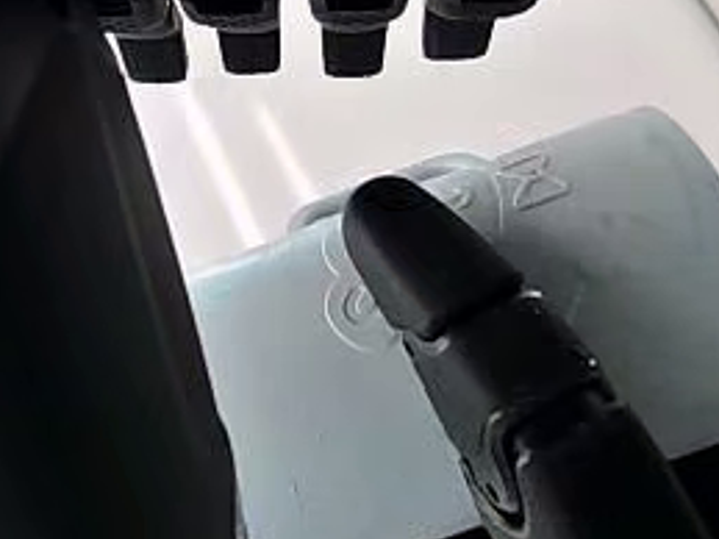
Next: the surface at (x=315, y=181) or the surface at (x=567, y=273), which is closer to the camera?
The surface at (x=567, y=273)

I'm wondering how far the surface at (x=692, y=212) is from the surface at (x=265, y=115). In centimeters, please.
61.7 cm

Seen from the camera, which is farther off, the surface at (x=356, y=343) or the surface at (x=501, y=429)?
The surface at (x=356, y=343)

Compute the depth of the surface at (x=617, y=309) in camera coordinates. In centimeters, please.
16.7 cm

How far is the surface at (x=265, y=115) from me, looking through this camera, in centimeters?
75.2 cm

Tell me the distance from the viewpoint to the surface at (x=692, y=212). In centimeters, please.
16.6 cm

